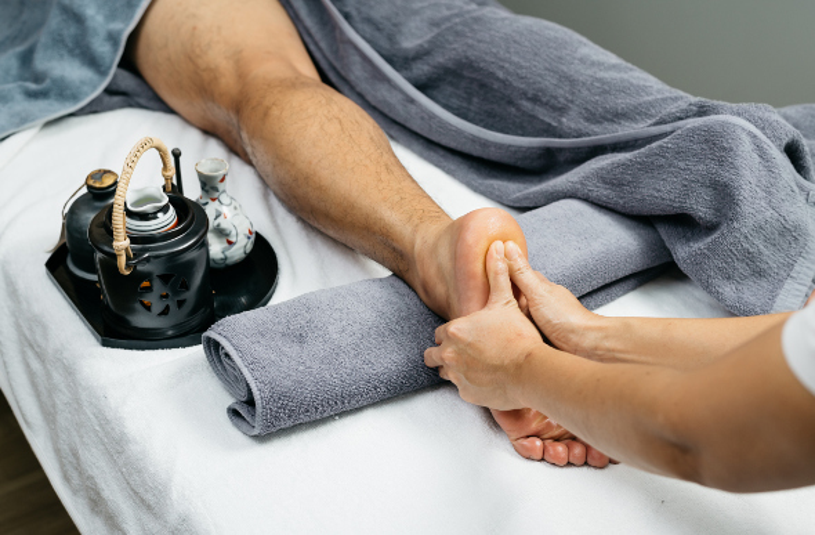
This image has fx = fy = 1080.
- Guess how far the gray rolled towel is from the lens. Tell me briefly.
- I'd say 1.121m.
